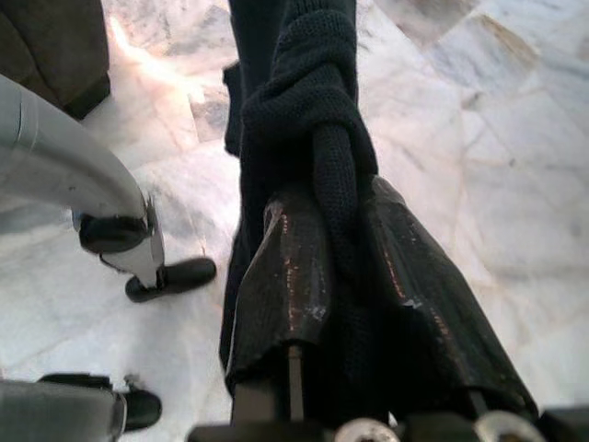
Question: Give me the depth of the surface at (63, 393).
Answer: 35.3 cm

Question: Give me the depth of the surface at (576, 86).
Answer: 116.1 cm

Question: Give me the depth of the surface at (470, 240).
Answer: 89.1 cm

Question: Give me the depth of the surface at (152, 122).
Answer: 91.6 cm

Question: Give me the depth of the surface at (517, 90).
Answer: 111.7 cm

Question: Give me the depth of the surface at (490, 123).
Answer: 104.8 cm

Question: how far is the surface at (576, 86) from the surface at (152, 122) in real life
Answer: 127.3 cm

